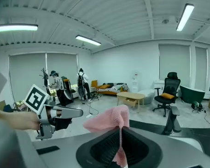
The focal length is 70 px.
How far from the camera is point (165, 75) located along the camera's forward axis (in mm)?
2368

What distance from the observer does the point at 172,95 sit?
1287 millimetres

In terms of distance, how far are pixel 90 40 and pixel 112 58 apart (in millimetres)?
1669

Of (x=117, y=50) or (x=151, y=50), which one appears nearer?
(x=151, y=50)

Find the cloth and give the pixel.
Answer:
(108, 117)

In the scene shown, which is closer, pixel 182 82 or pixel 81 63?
pixel 182 82

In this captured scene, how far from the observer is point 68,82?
327.8 cm

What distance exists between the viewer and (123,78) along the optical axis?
3.598m

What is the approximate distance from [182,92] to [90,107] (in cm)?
376.8

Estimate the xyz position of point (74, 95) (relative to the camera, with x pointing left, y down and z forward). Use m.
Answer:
(1.639, 0.587, 3.707)

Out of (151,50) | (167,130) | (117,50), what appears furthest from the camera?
(117,50)

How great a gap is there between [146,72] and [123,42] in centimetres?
189.6

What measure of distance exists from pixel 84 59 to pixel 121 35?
8.448 feet

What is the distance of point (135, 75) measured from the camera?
2.958 meters

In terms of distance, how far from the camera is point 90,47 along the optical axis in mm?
4090

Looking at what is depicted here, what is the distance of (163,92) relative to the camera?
5.390 ft

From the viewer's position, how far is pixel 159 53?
2.419 m

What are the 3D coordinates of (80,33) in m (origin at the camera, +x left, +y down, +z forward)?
(1.053, -2.010, 2.531)
